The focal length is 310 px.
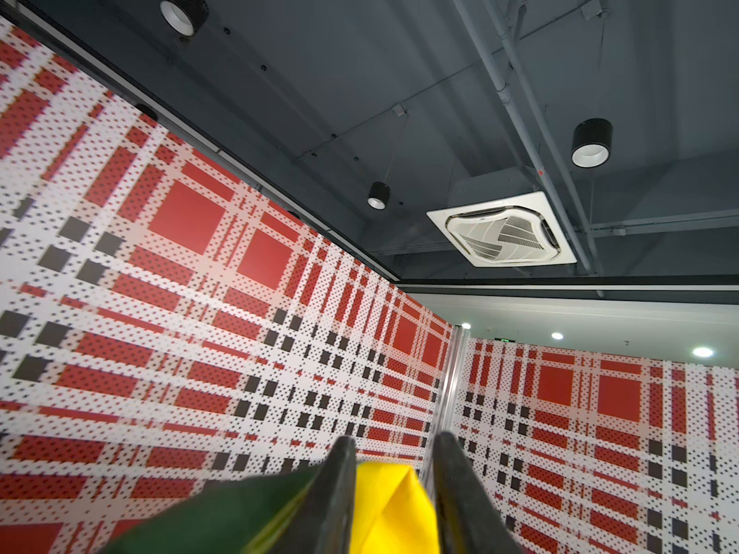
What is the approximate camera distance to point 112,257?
1.263 feet

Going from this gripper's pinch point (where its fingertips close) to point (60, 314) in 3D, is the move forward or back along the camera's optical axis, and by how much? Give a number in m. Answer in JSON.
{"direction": "forward", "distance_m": 0.264}

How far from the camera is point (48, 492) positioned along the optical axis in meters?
0.354

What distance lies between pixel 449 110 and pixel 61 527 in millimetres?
2859

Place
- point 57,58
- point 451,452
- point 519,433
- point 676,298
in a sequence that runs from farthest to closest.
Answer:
point 676,298 > point 519,433 > point 57,58 > point 451,452

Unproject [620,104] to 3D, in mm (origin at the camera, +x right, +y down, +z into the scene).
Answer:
(1777, -1140, 2047)

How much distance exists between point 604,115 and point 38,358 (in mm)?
3002

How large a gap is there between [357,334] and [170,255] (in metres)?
0.336

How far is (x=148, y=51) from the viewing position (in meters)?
3.103

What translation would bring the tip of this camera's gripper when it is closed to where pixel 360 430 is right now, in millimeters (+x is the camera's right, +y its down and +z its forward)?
(-22, 236, 532)

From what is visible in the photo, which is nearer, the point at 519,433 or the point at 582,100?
the point at 519,433

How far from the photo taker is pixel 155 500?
41.3 cm

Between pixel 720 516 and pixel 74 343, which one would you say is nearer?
pixel 74 343

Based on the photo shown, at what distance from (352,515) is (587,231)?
3001mm

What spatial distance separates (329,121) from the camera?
3178 millimetres

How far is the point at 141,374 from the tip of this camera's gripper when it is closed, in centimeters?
42.1

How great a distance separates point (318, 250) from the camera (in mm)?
564

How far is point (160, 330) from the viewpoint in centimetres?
41.4

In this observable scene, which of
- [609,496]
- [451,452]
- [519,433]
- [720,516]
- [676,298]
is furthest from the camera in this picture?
[676,298]

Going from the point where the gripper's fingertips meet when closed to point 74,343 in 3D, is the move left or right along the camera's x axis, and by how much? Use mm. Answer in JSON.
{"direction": "left", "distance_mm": 323}

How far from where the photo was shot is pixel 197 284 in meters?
0.442

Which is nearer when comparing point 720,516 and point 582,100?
point 720,516

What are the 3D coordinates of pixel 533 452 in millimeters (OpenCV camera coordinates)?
(346, 345, 633)

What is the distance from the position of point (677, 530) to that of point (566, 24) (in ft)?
7.727

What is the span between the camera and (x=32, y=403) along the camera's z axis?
0.345 m

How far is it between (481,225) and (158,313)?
7.801 feet

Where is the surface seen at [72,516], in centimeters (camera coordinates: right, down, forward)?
(-31.8, 24.2, 36.6)
